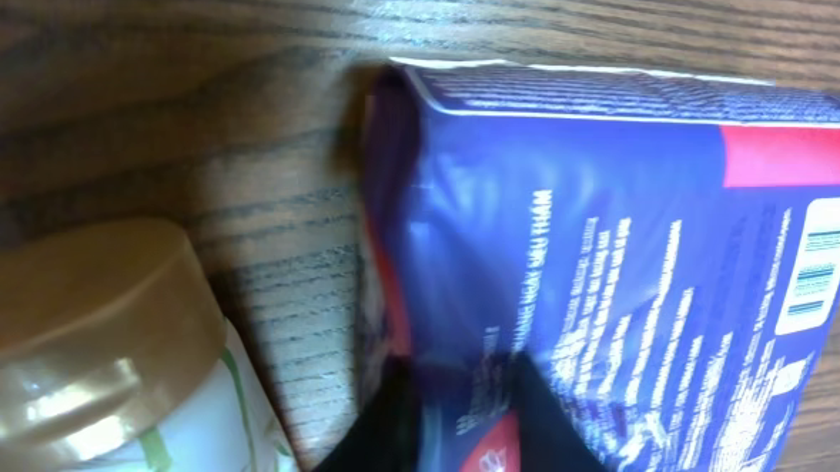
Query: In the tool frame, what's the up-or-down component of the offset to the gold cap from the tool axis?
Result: Looking through the wrist camera, the vertical separation between the gripper's forward line and the gold cap is 2.3 cm up.
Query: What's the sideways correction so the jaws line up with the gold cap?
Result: The lateral move that lines the hand up with the gold cap is 5.7 cm to the left.
